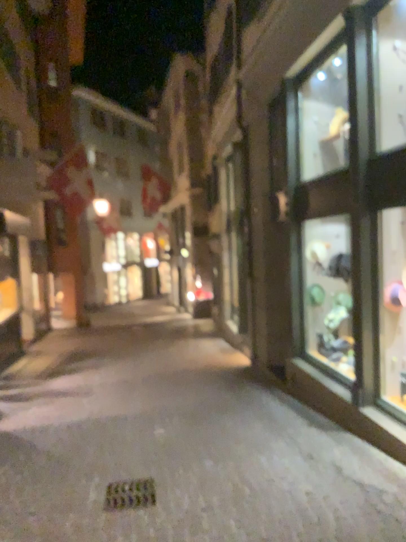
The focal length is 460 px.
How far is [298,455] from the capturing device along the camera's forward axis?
4.01 m

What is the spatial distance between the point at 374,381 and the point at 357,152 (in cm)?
222

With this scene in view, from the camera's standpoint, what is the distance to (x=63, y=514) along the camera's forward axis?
324 centimetres

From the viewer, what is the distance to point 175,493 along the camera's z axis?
3.45 metres

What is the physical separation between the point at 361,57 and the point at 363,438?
360 cm

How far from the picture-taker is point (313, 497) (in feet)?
10.6

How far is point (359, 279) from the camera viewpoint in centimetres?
449

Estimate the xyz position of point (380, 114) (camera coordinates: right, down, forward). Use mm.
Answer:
(1711, -1443, 4406)

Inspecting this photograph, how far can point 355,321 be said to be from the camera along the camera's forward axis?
459 centimetres

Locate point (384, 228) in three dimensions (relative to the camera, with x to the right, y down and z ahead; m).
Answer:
(1.72, -0.34, 4.33)

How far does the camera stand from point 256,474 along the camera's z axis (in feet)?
12.1

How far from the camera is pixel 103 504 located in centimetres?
336

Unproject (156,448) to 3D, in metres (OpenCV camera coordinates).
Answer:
(-0.43, 1.74, 4.36)

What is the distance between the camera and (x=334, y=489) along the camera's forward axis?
3.35 metres
